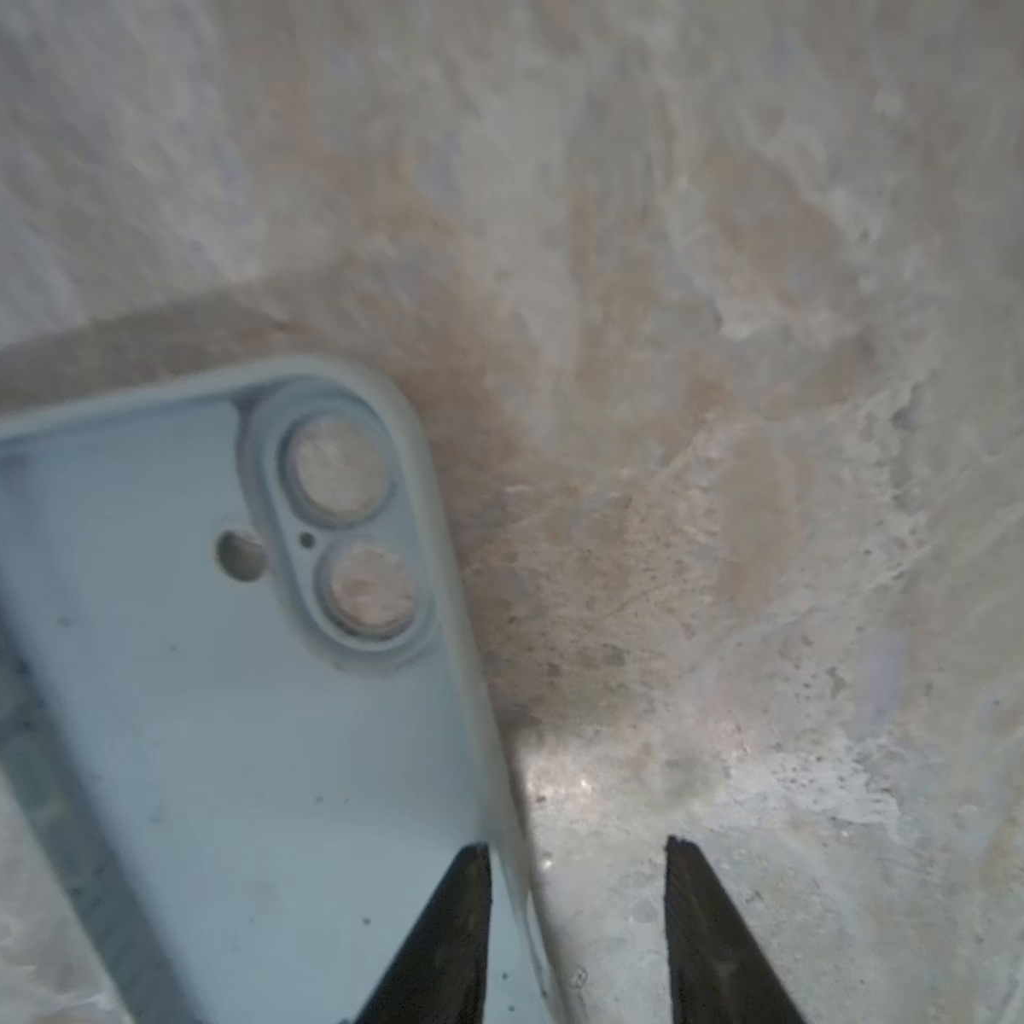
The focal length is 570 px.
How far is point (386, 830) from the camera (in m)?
0.11
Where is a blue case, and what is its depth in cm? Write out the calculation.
Location: (203, 708)
Edge pixels: (14, 791), (480, 667)
Size in pixels = sqrt((480 - 14)^2 + (791 - 667)^2) = 482 px
Actual size ≈ 8.3 cm
Depth = focal length * actual size / size in pixels = 570 * 8.3 / 482 = 9.8 cm
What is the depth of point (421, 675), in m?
0.10
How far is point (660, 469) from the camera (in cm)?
9.2
